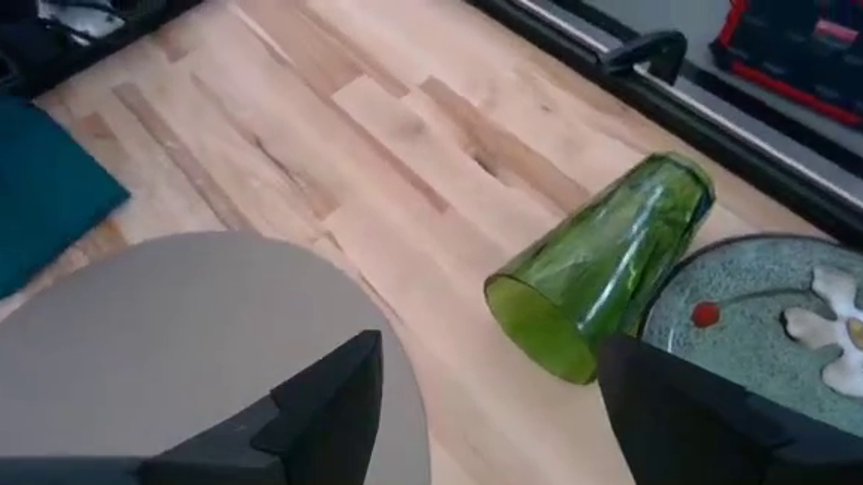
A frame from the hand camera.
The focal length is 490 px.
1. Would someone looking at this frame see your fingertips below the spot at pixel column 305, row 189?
yes
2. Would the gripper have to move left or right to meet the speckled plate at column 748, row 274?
right
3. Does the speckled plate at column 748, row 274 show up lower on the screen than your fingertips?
no
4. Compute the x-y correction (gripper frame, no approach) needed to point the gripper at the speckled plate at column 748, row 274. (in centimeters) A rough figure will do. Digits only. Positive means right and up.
[20, -7]
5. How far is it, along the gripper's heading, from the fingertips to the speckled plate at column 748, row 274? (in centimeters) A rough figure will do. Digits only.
23
